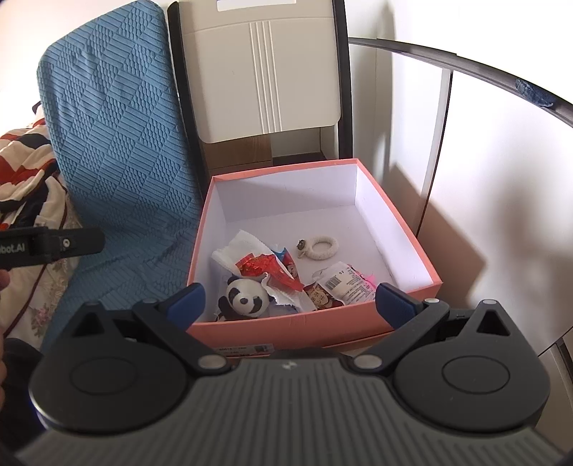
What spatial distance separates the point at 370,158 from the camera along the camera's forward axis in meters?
0.794

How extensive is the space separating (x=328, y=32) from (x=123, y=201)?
0.595 m

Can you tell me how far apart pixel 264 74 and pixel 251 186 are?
0.232 m

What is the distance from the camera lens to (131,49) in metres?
0.378

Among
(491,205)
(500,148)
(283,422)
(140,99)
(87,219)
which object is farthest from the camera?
(87,219)

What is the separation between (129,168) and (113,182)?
63 mm

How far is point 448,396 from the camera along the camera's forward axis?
0.039 meters

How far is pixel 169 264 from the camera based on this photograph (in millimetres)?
502

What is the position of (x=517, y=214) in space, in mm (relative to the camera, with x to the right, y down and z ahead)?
(294, -6, 252)

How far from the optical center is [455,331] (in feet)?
0.249

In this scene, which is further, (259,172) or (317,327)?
(259,172)

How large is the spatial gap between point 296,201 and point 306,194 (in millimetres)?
25

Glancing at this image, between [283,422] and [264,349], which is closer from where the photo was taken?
[283,422]

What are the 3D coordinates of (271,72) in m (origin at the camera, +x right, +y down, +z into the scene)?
(-0.037, -0.287, 0.462)

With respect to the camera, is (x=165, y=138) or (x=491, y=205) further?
(x=165, y=138)

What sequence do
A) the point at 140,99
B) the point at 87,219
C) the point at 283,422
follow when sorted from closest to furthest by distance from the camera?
the point at 283,422
the point at 140,99
the point at 87,219

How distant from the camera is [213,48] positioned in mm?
415

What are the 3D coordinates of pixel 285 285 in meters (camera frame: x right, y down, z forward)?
(-0.007, 0.092, 0.365)

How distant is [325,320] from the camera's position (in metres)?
0.273

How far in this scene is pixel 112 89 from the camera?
0.413 meters

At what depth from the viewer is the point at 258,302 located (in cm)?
32.5

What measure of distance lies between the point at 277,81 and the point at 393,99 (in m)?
0.278

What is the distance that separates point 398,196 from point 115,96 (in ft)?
2.226
